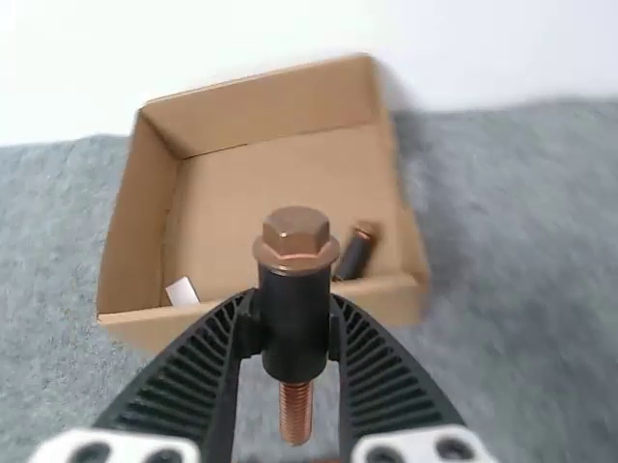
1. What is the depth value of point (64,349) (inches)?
Estimated at 12.6 in.
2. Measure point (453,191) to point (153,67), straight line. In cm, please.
About 27.0 cm.
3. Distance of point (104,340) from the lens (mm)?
Maybe 319 mm.
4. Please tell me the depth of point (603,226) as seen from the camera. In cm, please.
Approximately 29.9 cm.
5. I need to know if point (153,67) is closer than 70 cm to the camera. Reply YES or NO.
YES
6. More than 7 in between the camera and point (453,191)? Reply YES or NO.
YES
